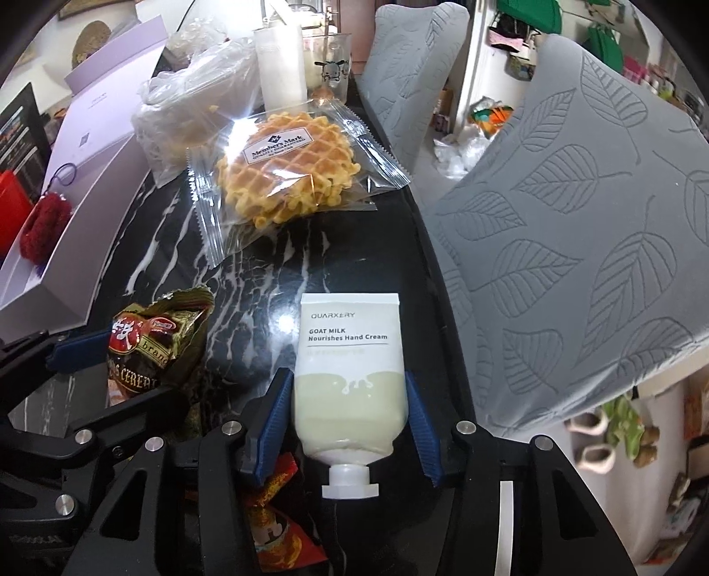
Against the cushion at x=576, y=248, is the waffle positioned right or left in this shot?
Left
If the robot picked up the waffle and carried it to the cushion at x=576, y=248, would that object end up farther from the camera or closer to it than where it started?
Farther
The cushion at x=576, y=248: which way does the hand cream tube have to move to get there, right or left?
Right
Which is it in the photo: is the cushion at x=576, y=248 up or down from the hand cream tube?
Up
